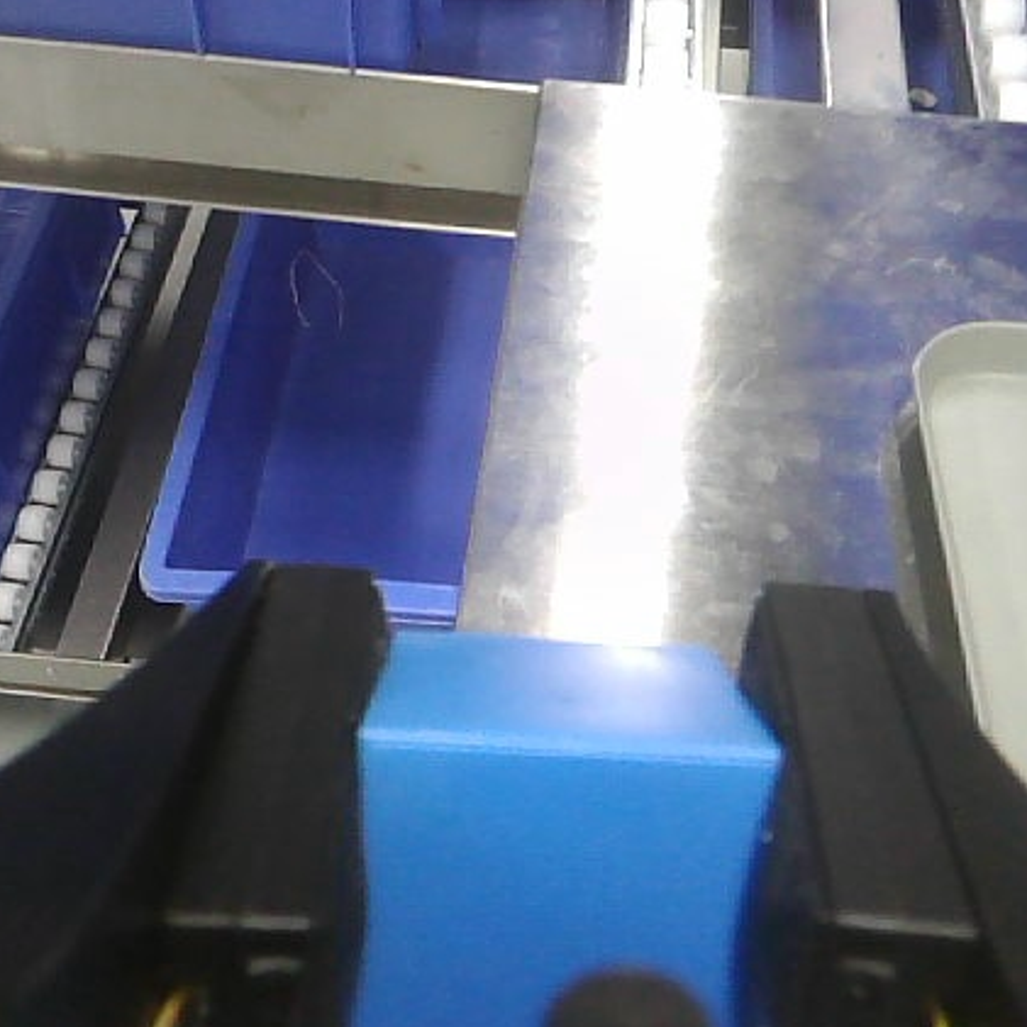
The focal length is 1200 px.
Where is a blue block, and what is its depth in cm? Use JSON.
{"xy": [567, 798], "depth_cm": 9.0}
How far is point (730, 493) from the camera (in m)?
0.370
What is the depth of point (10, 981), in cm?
5.8
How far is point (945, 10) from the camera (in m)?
0.629
